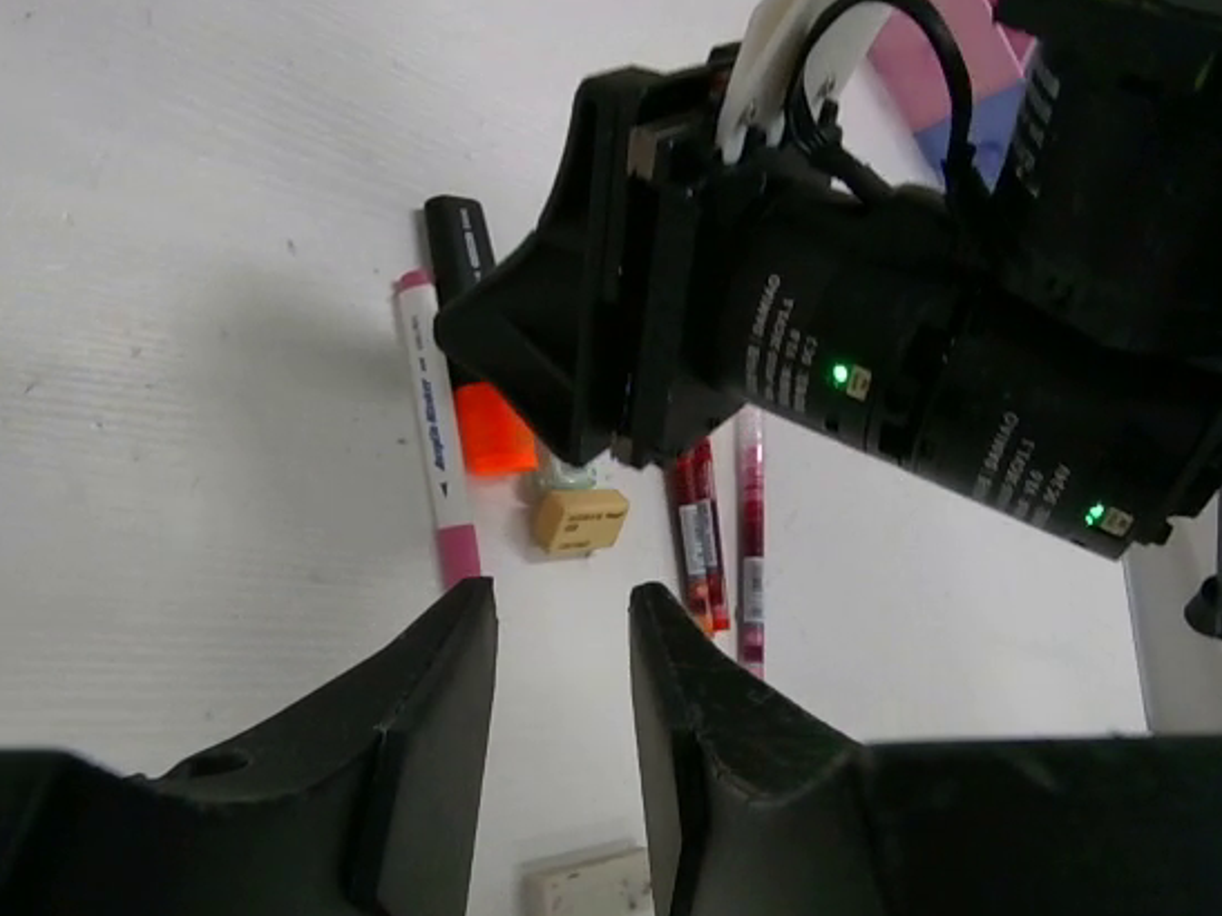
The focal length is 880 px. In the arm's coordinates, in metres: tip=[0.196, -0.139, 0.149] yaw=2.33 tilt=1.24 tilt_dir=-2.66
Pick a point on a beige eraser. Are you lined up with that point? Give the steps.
Beige eraser: at (581, 519)
Spot straight below the gripper: (266, 653)
Gap right in the image: about 0.105 m
Gap up in the image: about 0.052 m
Image right, in the arm's axes = (cos(yaw), sin(yaw)) = (cos(2.33), sin(2.33)) = (-0.688, 0.725)
Image up, in the arm's axes = (-sin(yaw), cos(yaw)) = (-0.725, -0.688)
Move = gap right * image right + gap up * image up = 0.105 * (-0.688, 0.725) + 0.052 * (-0.725, -0.688) = (-0.110, 0.040) m
New position = tip + move = (0.196, -0.139) + (-0.110, 0.040) = (0.086, -0.099) m
Length of the move = sqrt((-0.110)^2 + 0.040^2) = 0.117 m
Lined up (within 0.02 m)? 0.117 >= 0.02, so no
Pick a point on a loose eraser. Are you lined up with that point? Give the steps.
Loose eraser: at (588, 892)
Spot straight below the gripper: (266, 653)
Gap right in the image: about 0.119 m
Gap up in the image: about -0.080 m
Image right, in the arm's axes = (cos(yaw), sin(yaw)) = (cos(2.33), sin(2.33)) = (-0.688, 0.725)
Image up, in the arm's axes = (-sin(yaw), cos(yaw)) = (-0.725, -0.688)
Move = gap right * image right + gap up * image up = 0.119 * (-0.688, 0.725) + (-0.080) * (-0.725, -0.688) = (-0.024, 0.141) m
New position = tip + move = (0.196, -0.139) + (-0.024, 0.141) = (0.172, 0.002) m
Length of the move = sqrt((-0.024)^2 + 0.141^2) = 0.143 m
Lined up (within 0.02 m)? 0.143 >= 0.02, so no
